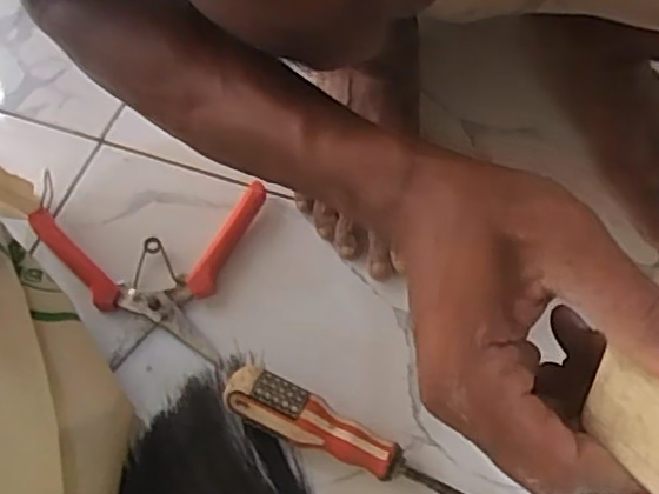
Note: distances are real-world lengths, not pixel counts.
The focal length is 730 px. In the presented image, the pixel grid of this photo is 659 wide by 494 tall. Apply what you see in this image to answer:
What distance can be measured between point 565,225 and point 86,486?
0.309m

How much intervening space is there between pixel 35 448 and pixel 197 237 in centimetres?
19.9

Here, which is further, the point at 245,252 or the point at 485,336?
the point at 245,252

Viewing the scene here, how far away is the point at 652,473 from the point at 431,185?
11.6 centimetres

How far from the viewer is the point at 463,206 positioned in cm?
24.2

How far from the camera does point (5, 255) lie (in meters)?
0.453

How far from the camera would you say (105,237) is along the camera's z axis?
1.760 ft

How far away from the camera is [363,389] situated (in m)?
0.486

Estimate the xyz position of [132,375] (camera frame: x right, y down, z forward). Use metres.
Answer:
(-0.130, 0.085, 0.485)

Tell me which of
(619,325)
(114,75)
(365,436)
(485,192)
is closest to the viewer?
(619,325)

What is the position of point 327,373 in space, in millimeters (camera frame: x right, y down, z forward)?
(-1, 85, 491)

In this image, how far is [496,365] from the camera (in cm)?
22.7

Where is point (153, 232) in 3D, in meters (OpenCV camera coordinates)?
(-0.128, -0.011, 0.537)

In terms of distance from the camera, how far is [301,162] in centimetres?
30.4

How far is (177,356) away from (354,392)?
12.1 centimetres

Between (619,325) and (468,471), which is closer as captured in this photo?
(619,325)

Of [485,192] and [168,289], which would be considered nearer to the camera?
[485,192]

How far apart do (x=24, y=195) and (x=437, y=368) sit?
37.8 cm

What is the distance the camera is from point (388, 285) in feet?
1.681

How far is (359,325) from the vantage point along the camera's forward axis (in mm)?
505

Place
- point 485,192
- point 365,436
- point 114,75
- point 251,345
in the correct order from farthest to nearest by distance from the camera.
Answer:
point 251,345, point 365,436, point 114,75, point 485,192

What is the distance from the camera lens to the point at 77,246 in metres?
0.529

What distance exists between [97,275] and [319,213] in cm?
16.1
